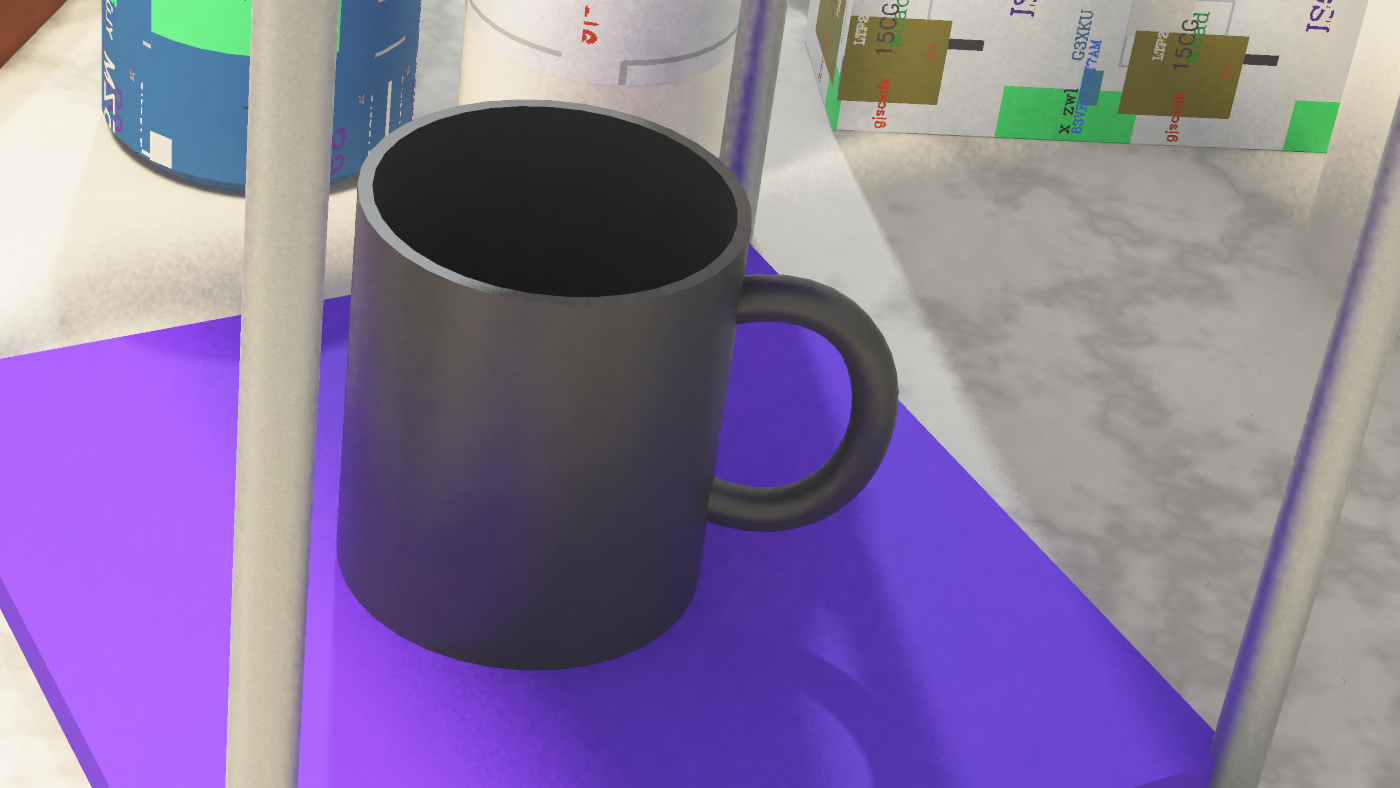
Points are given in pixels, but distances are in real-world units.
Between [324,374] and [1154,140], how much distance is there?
287 millimetres

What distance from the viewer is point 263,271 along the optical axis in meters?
0.42

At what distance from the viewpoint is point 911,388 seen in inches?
29.06

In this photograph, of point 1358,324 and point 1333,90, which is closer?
point 1358,324

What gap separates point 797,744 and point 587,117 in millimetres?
142

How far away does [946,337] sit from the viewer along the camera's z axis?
760 mm

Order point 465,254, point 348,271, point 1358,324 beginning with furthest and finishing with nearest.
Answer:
point 348,271 → point 465,254 → point 1358,324

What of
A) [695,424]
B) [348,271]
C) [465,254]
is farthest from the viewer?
[348,271]

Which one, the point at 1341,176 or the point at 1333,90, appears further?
the point at 1333,90

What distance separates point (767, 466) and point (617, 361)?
0.12 metres

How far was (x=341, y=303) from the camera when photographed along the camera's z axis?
722 mm

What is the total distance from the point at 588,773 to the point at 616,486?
59 mm

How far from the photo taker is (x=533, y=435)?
1.902 feet

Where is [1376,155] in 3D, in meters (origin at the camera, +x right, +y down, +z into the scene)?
(0.181, -0.064, 0.773)

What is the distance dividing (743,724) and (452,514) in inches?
3.00

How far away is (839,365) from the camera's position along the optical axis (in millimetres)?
726

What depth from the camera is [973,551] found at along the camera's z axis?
0.67 m

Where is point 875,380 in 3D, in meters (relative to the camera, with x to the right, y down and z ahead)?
(0.037, -0.003, 0.607)

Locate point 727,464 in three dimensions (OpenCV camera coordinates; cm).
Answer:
(0.7, 1.7, 68.5)

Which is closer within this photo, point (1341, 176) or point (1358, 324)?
point (1358, 324)

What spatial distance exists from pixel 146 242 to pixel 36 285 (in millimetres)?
35

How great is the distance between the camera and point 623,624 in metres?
0.62

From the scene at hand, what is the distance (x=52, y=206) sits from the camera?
761 millimetres
